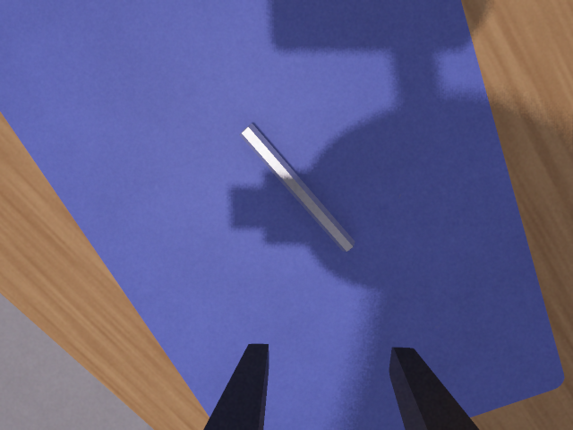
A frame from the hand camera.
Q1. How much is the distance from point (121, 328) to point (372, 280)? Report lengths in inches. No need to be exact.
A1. Best guess: 6 in.

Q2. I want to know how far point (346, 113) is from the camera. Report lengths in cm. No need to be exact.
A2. Somewhere near 18 cm.

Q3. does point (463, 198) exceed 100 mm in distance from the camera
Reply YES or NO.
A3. YES

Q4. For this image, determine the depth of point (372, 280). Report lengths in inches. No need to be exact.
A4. Point (372, 280) sits about 8 in away.

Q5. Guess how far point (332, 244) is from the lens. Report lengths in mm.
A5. Its depth is about 198 mm.

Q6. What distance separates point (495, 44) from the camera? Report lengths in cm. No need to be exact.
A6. Estimated at 17 cm.

